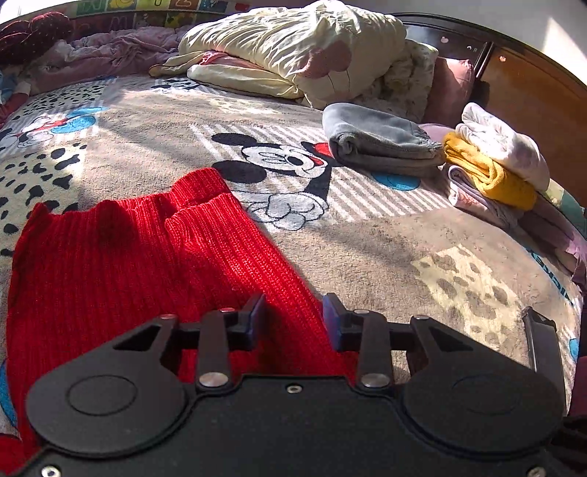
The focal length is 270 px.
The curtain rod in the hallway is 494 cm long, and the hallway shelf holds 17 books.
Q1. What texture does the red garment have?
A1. ribbed knit

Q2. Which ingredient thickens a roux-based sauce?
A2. flour

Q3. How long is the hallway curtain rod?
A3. The hallway curtain rod is 494 cm long.

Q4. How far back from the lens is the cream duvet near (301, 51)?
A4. 61.2 cm.

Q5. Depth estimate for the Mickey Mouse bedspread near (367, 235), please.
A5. 28.6 cm.

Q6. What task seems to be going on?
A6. folding clothes

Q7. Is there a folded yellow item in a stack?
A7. Yes, there is a folded yellow item in a stack.

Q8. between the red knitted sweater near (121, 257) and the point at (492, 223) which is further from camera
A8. The point at (492, 223).

